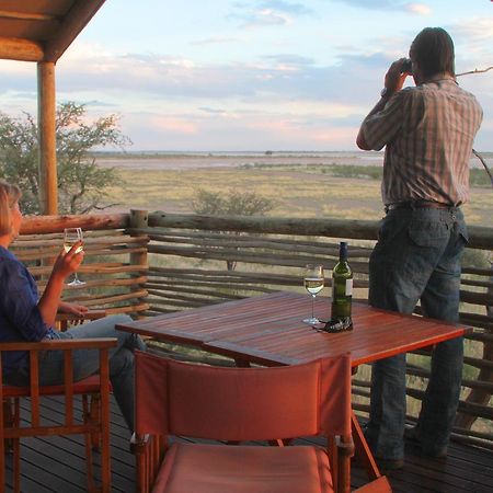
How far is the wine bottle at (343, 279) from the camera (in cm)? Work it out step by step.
Opposite edges: (346, 242), (343, 327)
Real size ≈ 29.5 cm
Size in pixels = √((346 - 343)² + (327 - 242)²) = 85 px
Focal length ≈ 770 px
Distance = focal length · real size / size in pixels = 770 · 29.5 / 85 = 267.2 cm
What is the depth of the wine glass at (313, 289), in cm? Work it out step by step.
Opposite edges: (313, 265), (313, 325)
Real size ≈ 21.2 cm
Size in pixels = 325 - 265 = 60 px
Distance = focal length · real size / size in pixels = 770 · 21.2 / 60 = 272.1 cm
